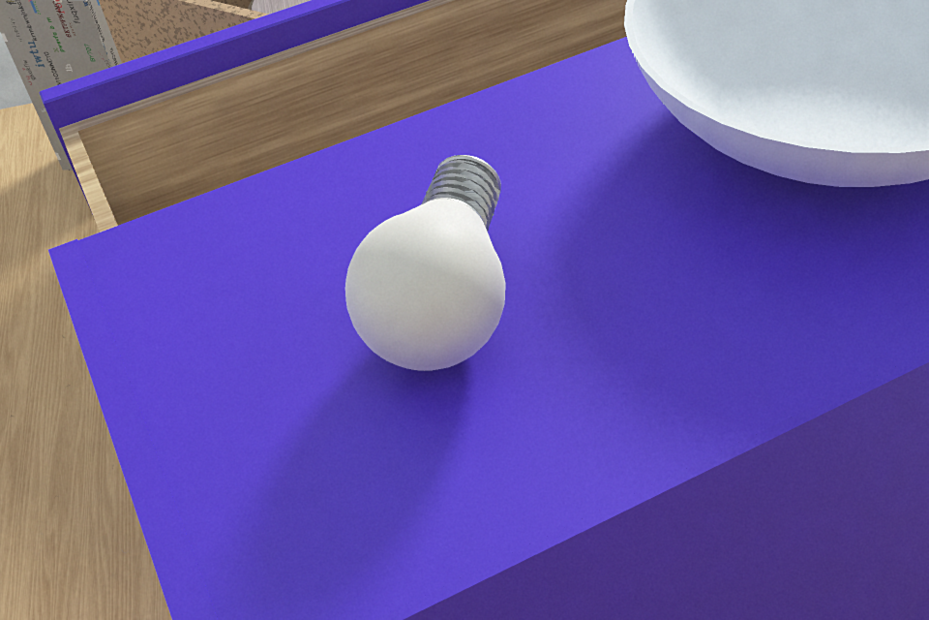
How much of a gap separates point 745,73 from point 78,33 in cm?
63.2

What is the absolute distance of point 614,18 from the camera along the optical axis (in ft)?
2.21

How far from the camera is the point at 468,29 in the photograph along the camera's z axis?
63.2 centimetres

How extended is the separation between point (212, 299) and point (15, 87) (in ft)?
4.03

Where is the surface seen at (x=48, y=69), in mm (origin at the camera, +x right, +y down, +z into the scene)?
(-353, -204, 958)

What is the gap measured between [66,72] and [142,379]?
64.1 cm

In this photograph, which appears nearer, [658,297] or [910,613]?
[658,297]

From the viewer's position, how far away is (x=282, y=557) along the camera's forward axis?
13.49 inches

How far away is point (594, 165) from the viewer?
458 millimetres

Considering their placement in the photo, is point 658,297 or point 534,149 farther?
point 534,149

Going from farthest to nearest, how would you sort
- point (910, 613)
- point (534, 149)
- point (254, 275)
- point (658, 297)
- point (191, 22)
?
1. point (191, 22)
2. point (910, 613)
3. point (534, 149)
4. point (254, 275)
5. point (658, 297)

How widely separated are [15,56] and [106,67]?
0.271ft

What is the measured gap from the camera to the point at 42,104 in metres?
0.99

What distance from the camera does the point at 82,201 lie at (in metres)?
1.01

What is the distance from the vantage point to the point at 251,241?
44.6 centimetres

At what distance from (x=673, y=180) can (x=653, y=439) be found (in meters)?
0.13

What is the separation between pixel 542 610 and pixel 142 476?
0.14 metres

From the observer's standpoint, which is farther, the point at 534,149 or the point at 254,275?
the point at 534,149

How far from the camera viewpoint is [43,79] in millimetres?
968

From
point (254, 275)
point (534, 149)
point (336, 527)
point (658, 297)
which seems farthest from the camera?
point (534, 149)

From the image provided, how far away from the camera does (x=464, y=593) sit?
1.083 feet

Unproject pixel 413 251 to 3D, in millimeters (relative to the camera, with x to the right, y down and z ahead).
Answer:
(-16, -18, 355)

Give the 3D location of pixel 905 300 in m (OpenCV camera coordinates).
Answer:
(0.152, -0.003, 0.390)
